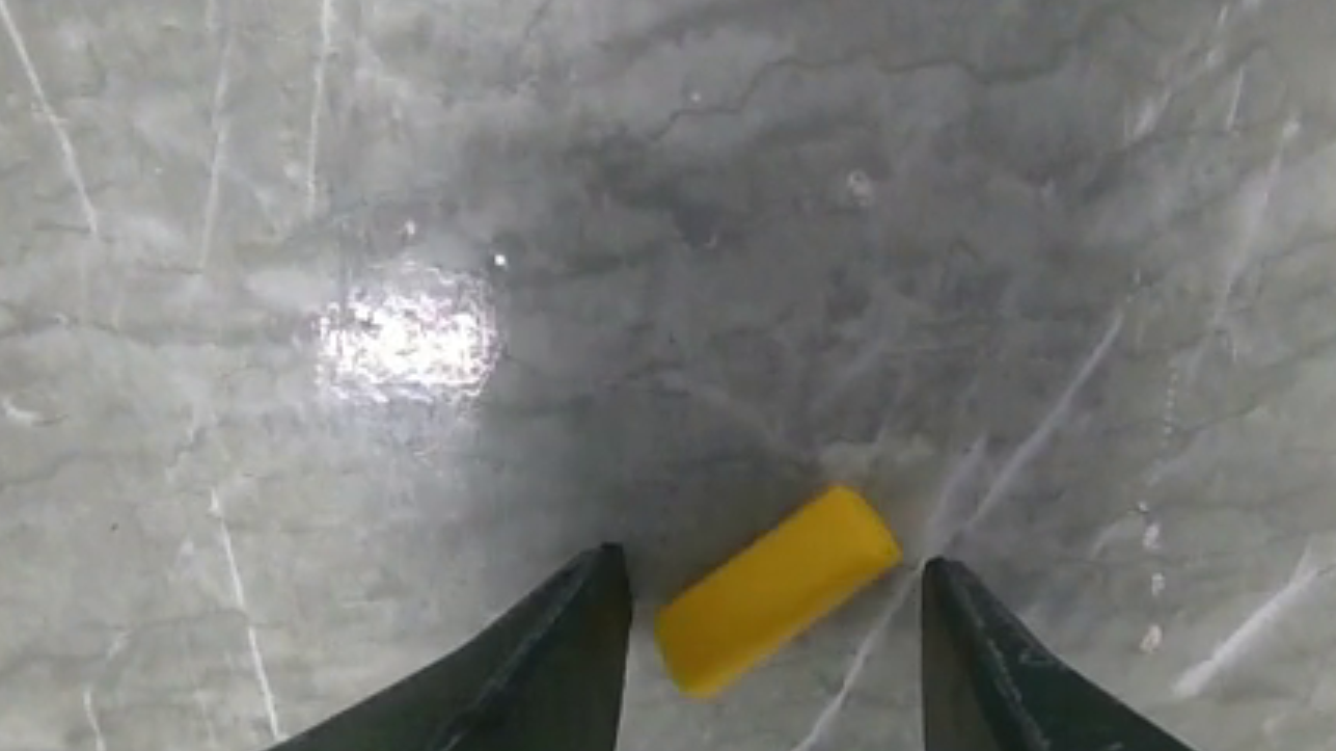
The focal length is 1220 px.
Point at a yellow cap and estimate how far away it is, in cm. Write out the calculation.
Pixel: (823, 553)
Edges: (668, 665), (875, 517)
Apparent size = sqrt((875 - 668)^2 + (665 - 517)^2) = 254 px
Real size ≈ 3.2 cm
Depth = focal length * real size / apparent size = 1220 * 3.2 / 254 = 15.4 cm
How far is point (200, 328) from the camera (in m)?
0.135
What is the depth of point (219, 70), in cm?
12.4
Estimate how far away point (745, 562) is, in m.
0.150
